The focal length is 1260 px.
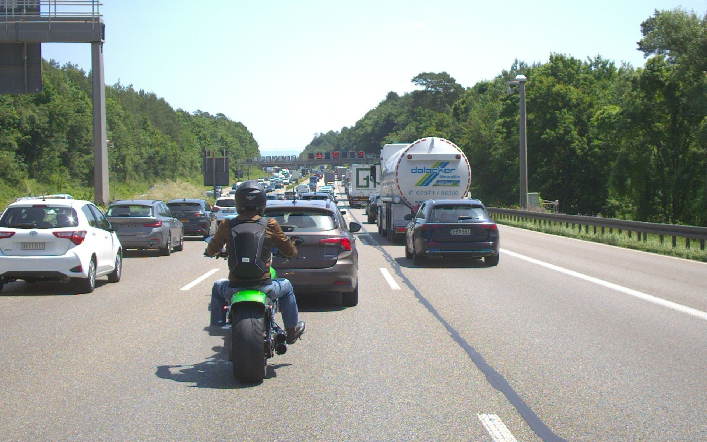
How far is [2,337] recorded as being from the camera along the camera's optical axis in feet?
45.0

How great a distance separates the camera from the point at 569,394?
32.3 ft

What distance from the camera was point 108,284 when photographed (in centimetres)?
2206

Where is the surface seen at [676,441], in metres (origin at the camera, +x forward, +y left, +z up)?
(8.13, -2.09, -1.44)

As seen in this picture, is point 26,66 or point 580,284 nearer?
point 580,284

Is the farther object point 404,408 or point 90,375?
point 90,375

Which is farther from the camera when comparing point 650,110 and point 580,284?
point 650,110

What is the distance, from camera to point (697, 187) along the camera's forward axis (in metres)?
71.3

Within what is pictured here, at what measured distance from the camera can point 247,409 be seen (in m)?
9.12

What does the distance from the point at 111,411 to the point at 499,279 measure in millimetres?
14823

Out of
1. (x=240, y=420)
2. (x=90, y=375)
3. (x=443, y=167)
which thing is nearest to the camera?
(x=240, y=420)

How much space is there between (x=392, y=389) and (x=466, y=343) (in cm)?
329

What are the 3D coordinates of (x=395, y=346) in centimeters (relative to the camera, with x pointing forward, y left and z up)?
(1317, -46, -135)

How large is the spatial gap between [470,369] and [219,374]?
95.6 inches

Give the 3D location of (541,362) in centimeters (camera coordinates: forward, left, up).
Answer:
(1196, -180, -138)

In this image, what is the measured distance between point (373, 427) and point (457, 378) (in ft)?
7.81

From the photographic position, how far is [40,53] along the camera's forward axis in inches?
1776

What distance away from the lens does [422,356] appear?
12.3 metres

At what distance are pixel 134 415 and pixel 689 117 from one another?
69.0 metres

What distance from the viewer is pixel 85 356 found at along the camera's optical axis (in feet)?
40.0

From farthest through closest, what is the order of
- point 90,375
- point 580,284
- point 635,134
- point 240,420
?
point 635,134 → point 580,284 → point 90,375 → point 240,420

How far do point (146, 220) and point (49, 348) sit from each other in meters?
18.7

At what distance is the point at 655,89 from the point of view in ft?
247
